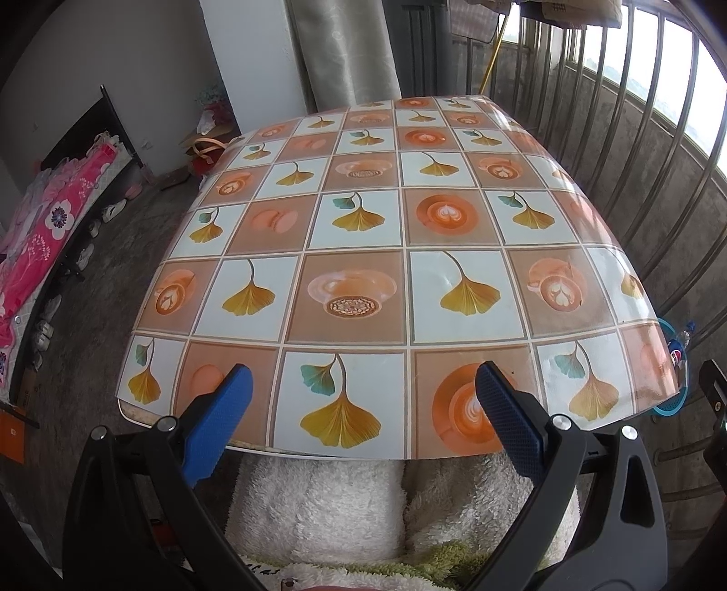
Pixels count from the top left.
### Give an estimate of the distance between the surface at x=333, y=154 and the surface at x=206, y=305.
27.8 cm.

### Give an estimate of the distance between the surface at x=358, y=533 and the surface at x=226, y=189.
44.0 cm.

### Give an estimate of the distance between the surface at x=507, y=105 and the surface at x=251, y=418.
197.6 cm.

### The surface at x=251, y=418 — depth?
17.1 cm.

### Depth to the surface at x=226, y=189, please.
36.1 cm.

### How far from the camera would you say the surface at x=354, y=446 is?
15.7 cm.

### Depth reading at the surface at x=358, y=533?
14.9 cm.

